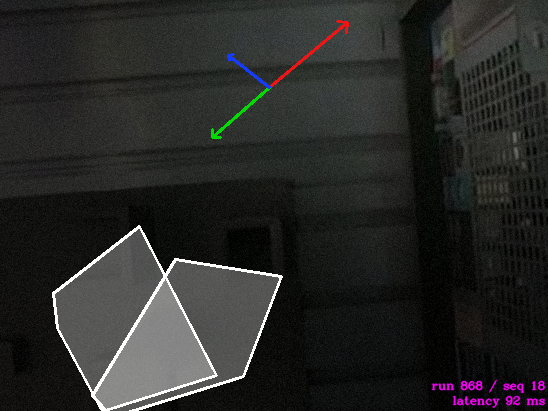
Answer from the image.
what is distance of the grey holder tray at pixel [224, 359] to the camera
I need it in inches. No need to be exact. 14 inches
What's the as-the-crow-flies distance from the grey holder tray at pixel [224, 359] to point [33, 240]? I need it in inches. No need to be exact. 4 inches
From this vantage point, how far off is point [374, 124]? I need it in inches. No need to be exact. 15 inches
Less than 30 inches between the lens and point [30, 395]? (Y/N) Y
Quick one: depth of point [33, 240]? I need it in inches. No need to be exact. 14 inches
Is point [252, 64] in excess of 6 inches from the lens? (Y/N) Y
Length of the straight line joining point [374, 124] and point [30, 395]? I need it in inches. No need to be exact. 9 inches
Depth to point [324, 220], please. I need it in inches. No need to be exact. 15 inches
